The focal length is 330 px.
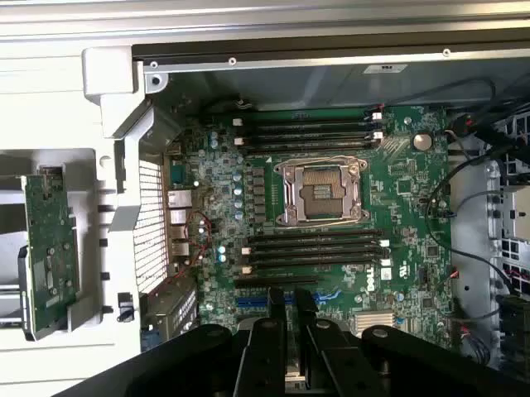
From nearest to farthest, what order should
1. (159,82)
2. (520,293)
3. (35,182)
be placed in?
1. (159,82)
2. (35,182)
3. (520,293)

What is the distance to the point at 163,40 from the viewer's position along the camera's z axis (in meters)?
0.371

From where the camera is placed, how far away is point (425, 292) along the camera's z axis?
14.26 inches

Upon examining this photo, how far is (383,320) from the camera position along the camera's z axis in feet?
1.177

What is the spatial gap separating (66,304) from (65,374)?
0.355 feet

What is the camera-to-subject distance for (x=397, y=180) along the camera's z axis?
35.8cm

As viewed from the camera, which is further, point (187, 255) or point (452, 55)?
point (187, 255)

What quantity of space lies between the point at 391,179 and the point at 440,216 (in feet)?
0.222

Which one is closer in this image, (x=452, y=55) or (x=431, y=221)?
(x=452, y=55)

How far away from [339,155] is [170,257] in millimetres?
209

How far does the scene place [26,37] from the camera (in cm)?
37.2

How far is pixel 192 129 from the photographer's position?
1.178ft

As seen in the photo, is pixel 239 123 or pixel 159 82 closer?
pixel 159 82

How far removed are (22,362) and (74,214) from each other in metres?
0.188

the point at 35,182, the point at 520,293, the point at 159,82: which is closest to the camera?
the point at 159,82

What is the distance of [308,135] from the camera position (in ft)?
1.172

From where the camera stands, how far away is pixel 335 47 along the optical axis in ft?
0.721

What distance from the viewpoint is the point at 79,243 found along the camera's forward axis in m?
0.367

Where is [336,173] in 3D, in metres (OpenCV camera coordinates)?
(0.079, -0.031, 0.357)

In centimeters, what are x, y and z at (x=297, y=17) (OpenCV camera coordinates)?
(3.8, -21.0, 36.8)

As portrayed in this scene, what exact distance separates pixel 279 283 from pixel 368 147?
0.586ft

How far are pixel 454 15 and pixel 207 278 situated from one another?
0.402 m

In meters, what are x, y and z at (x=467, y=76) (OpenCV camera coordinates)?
(0.167, -0.103, 0.265)
